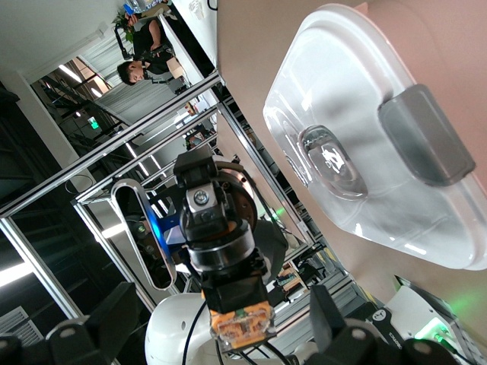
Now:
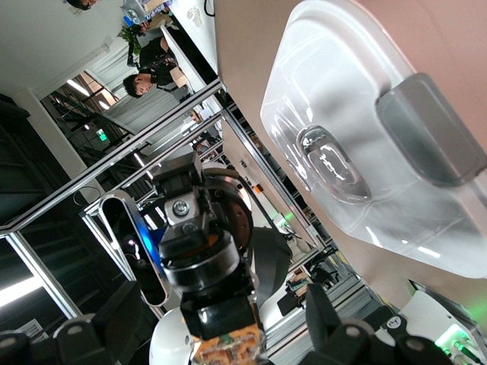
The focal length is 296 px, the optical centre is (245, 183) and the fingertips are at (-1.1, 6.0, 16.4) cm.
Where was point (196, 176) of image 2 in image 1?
[214, 169]
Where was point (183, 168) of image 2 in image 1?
[202, 161]
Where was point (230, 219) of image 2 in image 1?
[237, 210]
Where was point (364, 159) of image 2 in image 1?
[364, 158]
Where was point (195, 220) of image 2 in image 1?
[214, 208]
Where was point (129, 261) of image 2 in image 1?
[139, 246]
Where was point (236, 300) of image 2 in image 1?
[251, 279]
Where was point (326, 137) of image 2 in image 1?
[328, 136]
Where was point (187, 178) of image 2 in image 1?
[206, 170]
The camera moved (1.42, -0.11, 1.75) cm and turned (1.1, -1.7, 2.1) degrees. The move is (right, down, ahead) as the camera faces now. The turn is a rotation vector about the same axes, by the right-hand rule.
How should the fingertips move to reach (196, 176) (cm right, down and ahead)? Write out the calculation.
Same point in image 1: (214, 169)
Lens distortion: small
Without the rotation = (214, 169) rotated by (-1.1, 1.7, -2.1) degrees = (222, 176)
Parallax in x = 222 - 196 = 26 px
Pixels from centre = 222 - 245 = -23 px
Depth = (focal length × move right - pixels from centre × move ahead) / parallax = (296 × 1.42 - (-23) × 1.75) / 26 = (420.32 - (-40.25)) / 26 = 460.57 / 26 = 17.7 cm
Right of the camera = (x - centre x) × depth / focal length = (196 - 245) × 17.7 / 296 = -2.9 cm
Down from the camera = (y - centre y) × depth / focal length = (176 - 183) × 17.7 / 296 = -0.4 cm
From the fingertips = (right, down, depth) - fingertips = (-2.9, -0.4, 17.7) - (-1.1, 6.0, 16.4) = (-1.8, -6.4, 1.3) cm
Between the fingers? no
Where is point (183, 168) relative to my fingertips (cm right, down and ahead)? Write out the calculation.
Same point in image 1: (202, 161)
Lens distortion: small
Without the rotation = (202, 161) rotated by (-1.1, 1.7, -2.1) degrees = (210, 168)
Parallax in x = 210 - 183 = 27 px
Pixels from centre = 210 - 245 = -35 px
Depth = (focal length × move right - pixels from centre × move ahead) / parallax = (296 × 1.42 - (-35) × 1.75) / 27 = (420.32 - (-61.25)) / 27 = 481.57 / 27 = 17.8 cm
Right of the camera = (x - centre x) × depth / focal length = (183 - 245) × 17.8 / 296 = -3.7 cm
Down from the camera = (y - centre y) × depth / focal length = (168 - 183) × 17.8 / 296 = -0.9 cm
From the fingertips = (right, down, depth) - fingertips = (-3.7, -0.9, 17.8) - (-1.1, 6.0, 16.4) = (-2.6, -6.9, 1.4) cm
Between the fingers? no
